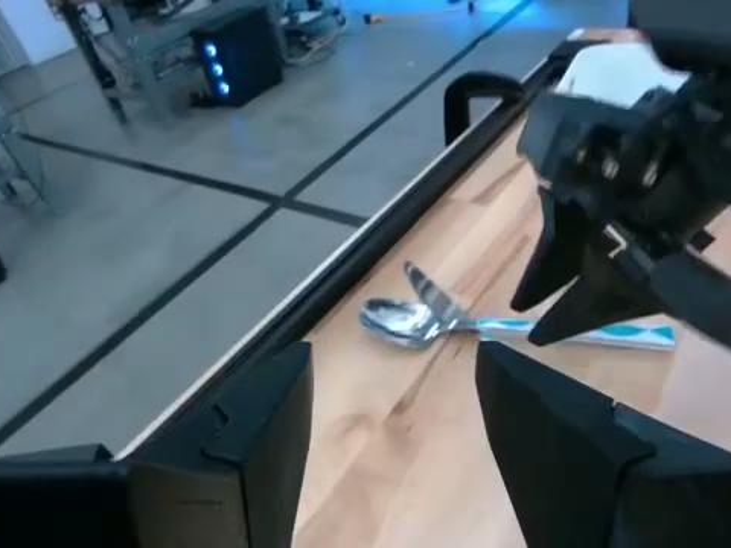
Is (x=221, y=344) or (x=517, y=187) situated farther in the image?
(x=221, y=344)

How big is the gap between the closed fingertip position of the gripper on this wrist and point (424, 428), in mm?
207

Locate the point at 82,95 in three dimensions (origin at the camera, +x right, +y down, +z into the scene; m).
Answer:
(-2.256, -1.429, 3.853)

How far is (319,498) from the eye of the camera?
10.96 inches

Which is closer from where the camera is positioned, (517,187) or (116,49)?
(517,187)

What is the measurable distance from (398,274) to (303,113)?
263.8 centimetres

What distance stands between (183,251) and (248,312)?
0.55 metres

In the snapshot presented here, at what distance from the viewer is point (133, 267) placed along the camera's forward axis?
198.6 centimetres

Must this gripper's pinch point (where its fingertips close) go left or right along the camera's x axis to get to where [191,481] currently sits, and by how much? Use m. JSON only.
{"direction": "left", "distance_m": 0.023}

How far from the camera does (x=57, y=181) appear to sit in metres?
2.79

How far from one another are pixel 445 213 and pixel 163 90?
3185 mm

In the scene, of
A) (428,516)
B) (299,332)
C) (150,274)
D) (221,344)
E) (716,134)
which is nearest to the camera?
(716,134)

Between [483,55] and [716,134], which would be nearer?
[716,134]

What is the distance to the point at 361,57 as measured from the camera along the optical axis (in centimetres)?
337.6

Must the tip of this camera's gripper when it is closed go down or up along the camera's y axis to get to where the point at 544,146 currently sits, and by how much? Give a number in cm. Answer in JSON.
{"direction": "up", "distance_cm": 8.0}

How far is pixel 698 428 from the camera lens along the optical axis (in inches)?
10.66

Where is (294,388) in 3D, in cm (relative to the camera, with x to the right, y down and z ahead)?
(-1.2, 1.9, 8.3)

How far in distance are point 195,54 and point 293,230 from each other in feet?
5.65

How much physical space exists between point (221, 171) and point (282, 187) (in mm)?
447

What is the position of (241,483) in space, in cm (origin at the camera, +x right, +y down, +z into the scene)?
(-1.5, 2.5, 5.8)

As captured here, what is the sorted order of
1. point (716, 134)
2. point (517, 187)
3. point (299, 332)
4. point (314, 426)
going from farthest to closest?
point (517, 187) > point (299, 332) > point (314, 426) > point (716, 134)

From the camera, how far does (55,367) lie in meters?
1.62

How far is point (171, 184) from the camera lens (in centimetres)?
249.2

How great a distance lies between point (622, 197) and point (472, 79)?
15.76 inches

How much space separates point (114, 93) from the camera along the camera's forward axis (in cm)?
318.8

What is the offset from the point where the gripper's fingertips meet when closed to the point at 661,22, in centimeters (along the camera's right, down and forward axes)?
(9.9, -11.0, 6.9)

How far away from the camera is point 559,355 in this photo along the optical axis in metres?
0.32
